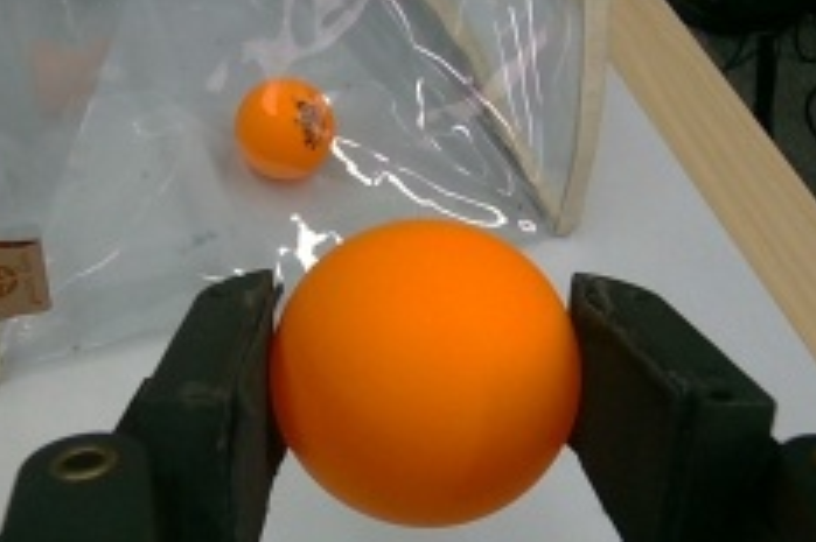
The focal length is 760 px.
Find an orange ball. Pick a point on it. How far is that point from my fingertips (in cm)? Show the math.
Where the fingertips would meet: pixel (419, 333), depth: about 11.2 cm
Orange ball: pixel (285, 117), depth: about 29.5 cm
Forward = object depth - fingertip depth = 29.5 - 11.2 = 18.3 cm
Right of the fingertips: about -3.7 cm
Down from the fingertips: about -7.3 cm
Distance = sqrt(forward^2 + right^2 + down^2) = sqrt(18.3^2 + (-3.7)^2 + (-7.3)^2) = 20.0 cm
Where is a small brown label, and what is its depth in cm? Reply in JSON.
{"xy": [12, 264], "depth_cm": 22.5}
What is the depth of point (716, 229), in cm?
36.6
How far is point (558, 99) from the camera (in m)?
0.334
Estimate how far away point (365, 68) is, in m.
0.363
